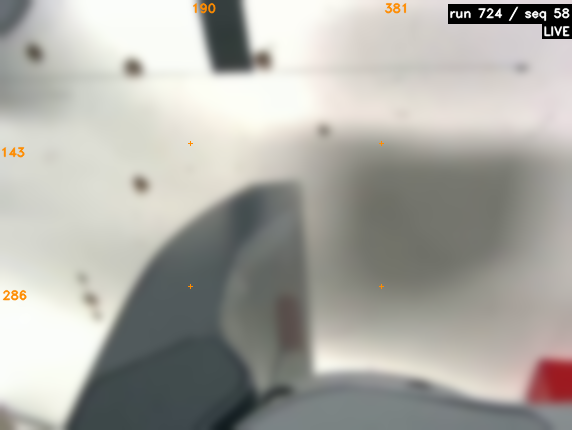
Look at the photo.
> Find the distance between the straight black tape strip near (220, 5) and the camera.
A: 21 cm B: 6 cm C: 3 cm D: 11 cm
A
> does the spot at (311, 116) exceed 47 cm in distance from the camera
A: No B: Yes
A
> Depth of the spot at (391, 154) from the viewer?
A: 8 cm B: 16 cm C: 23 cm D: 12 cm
C
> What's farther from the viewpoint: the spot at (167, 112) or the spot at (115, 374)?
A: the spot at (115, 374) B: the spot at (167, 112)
B
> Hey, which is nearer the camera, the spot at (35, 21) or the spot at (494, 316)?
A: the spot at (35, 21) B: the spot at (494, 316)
A
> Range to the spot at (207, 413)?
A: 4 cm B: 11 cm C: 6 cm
C
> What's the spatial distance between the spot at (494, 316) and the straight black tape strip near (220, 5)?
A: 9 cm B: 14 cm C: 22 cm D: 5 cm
C
